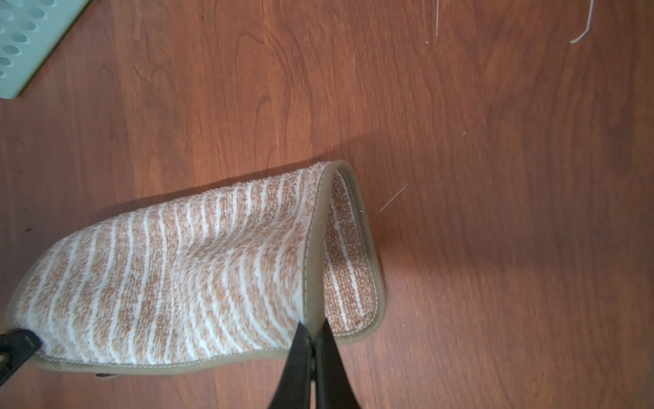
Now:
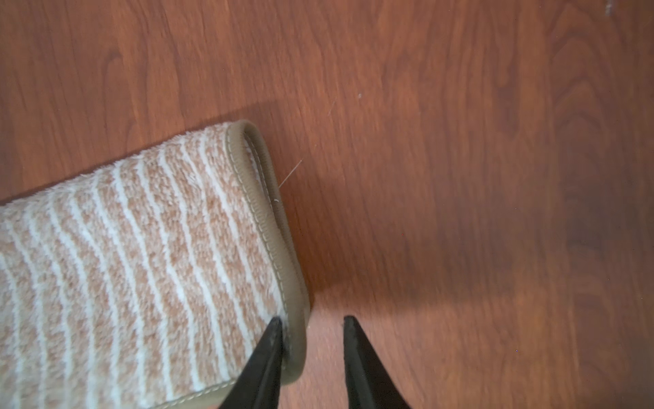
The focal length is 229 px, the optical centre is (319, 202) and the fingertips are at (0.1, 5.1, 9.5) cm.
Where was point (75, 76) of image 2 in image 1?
[237, 113]
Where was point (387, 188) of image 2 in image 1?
[485, 212]
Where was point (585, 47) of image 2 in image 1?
out of view
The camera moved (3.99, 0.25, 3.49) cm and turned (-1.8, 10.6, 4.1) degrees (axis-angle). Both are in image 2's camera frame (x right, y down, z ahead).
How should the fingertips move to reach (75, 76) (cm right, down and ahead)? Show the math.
Same point in image 1: (237, 113)
Lens distortion: small
Without the rotation = (237, 113) rotated by (1.8, -10.6, -4.1) degrees = (176, 104)
Shift in x = 176 - 75 = 101 px
Pixels from centre = 176 - 319 = -143 px
Depth = (focal length × move right - pixels from centre × move ahead) / shift = (229 × 3.99 - (-143) × 3.49) / 101 = (913.71 - (-499.07)) / 101 = 1412.78 / 101 = 14.0 cm
Right of the camera ≈ -14.9 cm
Down from the camera ≈ -7.2 cm
From the fingertips = (right, down, depth) - fingertips = (-14.9, -7.2, 14.0) - (0.1, 5.1, 9.5) = (-15.0, -12.3, 4.5) cm
Is that point where the fingertips would close? no
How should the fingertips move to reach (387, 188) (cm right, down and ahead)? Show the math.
Same point in image 1: (485, 212)
Lens distortion: small
Without the rotation = (485, 212) rotated by (1.8, -10.6, -4.1) degrees = (427, 195)
Shift in x = 427 - 387 = 40 px
Pixels from centre = 427 - 319 = 108 px
Depth = (focal length × move right - pixels from centre × move ahead) / shift = (229 × 3.99 - 108 × 3.49) / 40 = (913.71 - 376.92) / 40 = 536.79 / 40 = 13.4 cm
Right of the camera = (x - centre x) × depth / focal length = (387 - 319) × 13.4 / 229 = 4.0 cm
Down from the camera = (y - centre y) × depth / focal length = (188 - 202) × 13.4 / 229 = -0.8 cm
From the fingertips = (right, down, depth) - fingertips = (4.0, -0.8, 13.4) - (0.1, 5.1, 9.5) = (3.9, -5.9, 3.9) cm
Is that point where the fingertips would close? no
